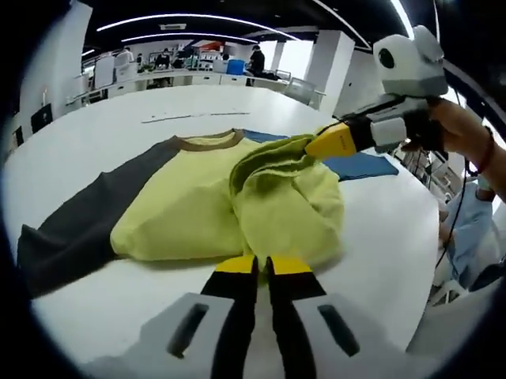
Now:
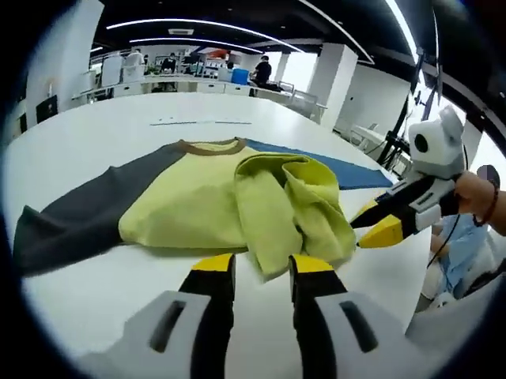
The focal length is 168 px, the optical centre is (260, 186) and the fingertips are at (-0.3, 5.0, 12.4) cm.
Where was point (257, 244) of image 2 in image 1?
[256, 249]
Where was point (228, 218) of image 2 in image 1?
[225, 221]
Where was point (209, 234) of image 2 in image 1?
[204, 242]
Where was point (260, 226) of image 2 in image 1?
[261, 229]
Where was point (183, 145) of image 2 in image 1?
[177, 142]
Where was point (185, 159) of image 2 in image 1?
[179, 157]
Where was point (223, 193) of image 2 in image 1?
[219, 193]
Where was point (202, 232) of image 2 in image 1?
[197, 240]
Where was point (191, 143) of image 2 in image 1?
[185, 138]
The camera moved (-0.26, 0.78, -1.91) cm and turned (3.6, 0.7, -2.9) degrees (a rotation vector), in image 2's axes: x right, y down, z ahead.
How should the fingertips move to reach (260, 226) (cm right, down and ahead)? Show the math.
In image 1: (261, 229)
Lens distortion: too large to triangulate
Depth ≈ 15.2 cm
Right of the camera = (x - centre x) × depth / focal length = (260 - 260) × 15.2 / 168 = 0.0 cm
Down from the camera = (y - centre y) × depth / focal length = (226 - 186) × 15.2 / 168 = 3.6 cm
Offset = (right, down, depth) - fingertips = (0.0, 3.6, 15.2) - (-0.3, 5.0, 12.4) = (0.3, -1.4, 2.8) cm
Between the fingers? no
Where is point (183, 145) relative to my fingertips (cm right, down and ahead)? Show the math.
In image 1: (177, 142)
Lens distortion: too large to triangulate
Depth ≈ 26.8 cm
Right of the camera ≈ -13.6 cm
Down from the camera ≈ -7.3 cm
Offset = (right, down, depth) - fingertips = (-13.6, -7.3, 26.8) - (-0.3, 5.0, 12.4) = (-13.3, -12.3, 14.4) cm
Between the fingers? no
